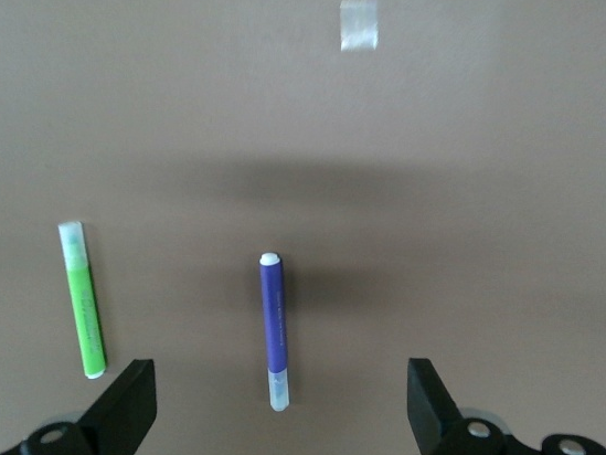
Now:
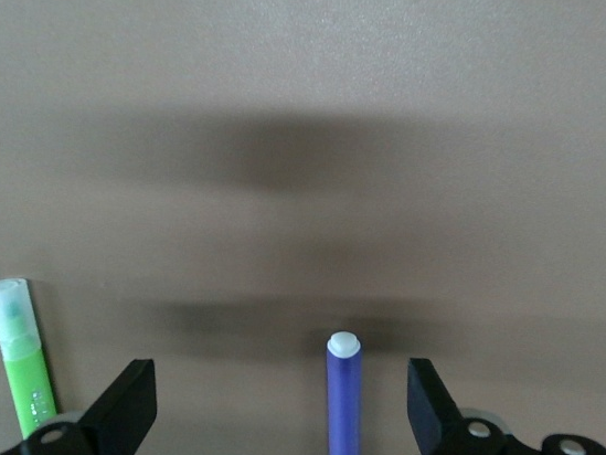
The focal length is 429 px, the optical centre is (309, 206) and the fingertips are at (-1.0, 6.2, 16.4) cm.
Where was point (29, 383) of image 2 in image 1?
[80, 285]
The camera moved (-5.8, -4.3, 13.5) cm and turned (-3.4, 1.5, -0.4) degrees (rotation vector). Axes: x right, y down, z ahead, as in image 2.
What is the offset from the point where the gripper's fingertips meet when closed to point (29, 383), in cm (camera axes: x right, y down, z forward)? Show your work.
Match in image 1: (80, 285)
Lens distortion: small
Corrected for the turn = (80, 285) rotated by (3.4, -1.5, 0.4) degrees = (67, 258)
Parallax in y = 258 - 383 = -125 px
Pixels from centre = 258 - 206 = 52 px
Depth = (focal length * move down - pixels from centre * move ahead) / parallax = (429 * (-4.3) - 52 * 13.5) / (-125) = (-1844.7 - 702) / (-125) = -2546.7 / (-125) = 20.4 cm
Right of the camera: about -13.5 cm
Down from the camera: about 8.5 cm
From the fingertips = (right, down, depth) - fingertips = (-13.5, 8.5, 20.4) - (-1.0, 6.2, 16.4) = (-12.5, 2.3, 4.0) cm
Between the fingers? no
